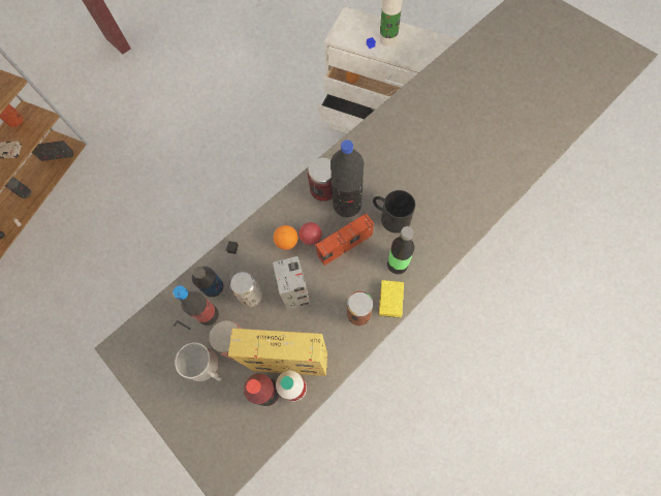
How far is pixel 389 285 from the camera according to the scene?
4.016 feet

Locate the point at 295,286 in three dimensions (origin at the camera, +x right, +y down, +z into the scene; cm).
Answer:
(-8.6, 9.7, 109.4)

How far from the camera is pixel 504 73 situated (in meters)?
1.532

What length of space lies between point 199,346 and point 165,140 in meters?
1.575

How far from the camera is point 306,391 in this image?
3.784ft

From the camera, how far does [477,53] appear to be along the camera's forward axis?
5.157 feet

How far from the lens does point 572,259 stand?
2.041 m

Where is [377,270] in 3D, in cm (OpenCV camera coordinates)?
(13.7, 6.5, 127.6)

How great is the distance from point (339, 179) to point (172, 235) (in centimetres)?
130.1

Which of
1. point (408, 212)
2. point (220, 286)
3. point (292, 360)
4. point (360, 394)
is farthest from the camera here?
point (360, 394)

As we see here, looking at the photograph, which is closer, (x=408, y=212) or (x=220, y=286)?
(x=220, y=286)

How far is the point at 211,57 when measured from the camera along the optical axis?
259.8 centimetres

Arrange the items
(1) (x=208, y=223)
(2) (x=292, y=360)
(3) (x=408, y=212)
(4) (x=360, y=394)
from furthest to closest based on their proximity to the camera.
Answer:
(1) (x=208, y=223) > (4) (x=360, y=394) > (3) (x=408, y=212) > (2) (x=292, y=360)

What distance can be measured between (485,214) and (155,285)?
1519mm

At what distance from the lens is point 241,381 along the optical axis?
1.171m

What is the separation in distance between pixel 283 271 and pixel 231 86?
5.795ft

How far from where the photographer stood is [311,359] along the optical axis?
3.009 feet

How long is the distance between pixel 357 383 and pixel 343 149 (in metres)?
1.147

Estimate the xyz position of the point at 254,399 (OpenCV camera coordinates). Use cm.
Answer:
(-17.6, 35.0, 101.5)

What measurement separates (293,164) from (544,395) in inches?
62.12

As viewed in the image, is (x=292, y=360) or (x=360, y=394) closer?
(x=292, y=360)

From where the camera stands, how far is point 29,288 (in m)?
2.087

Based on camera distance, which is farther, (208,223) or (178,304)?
(208,223)
